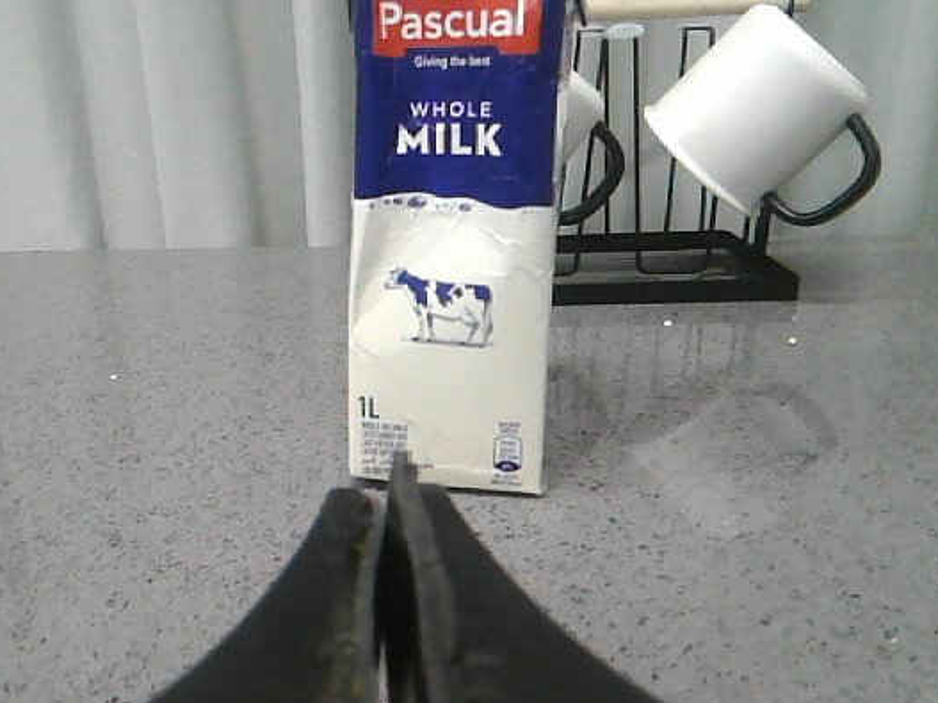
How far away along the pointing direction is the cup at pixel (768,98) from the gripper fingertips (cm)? 38.9 cm
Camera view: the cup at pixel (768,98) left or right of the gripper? right
